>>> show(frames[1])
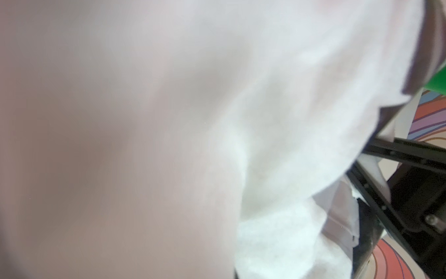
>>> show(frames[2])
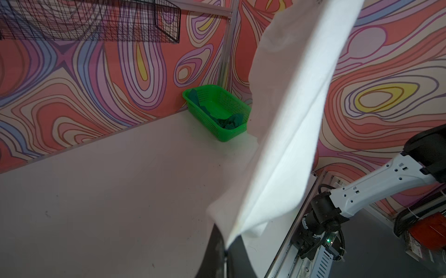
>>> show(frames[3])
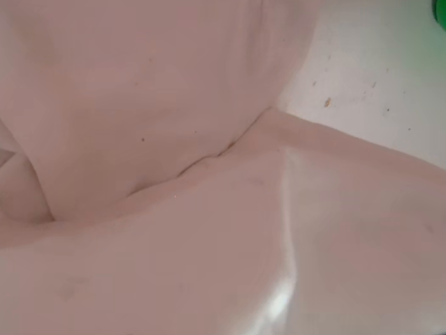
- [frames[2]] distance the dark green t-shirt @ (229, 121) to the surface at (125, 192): 46.8cm
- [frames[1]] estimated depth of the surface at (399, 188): 17.7cm
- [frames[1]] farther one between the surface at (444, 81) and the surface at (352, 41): the surface at (444, 81)
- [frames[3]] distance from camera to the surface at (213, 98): 28.2cm
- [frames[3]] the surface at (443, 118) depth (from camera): 51.8cm
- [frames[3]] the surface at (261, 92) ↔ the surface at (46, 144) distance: 15.7cm
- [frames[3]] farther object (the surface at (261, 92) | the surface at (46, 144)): the surface at (261, 92)
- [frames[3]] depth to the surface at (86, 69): 21.7cm
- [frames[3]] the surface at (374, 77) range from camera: 40.3cm
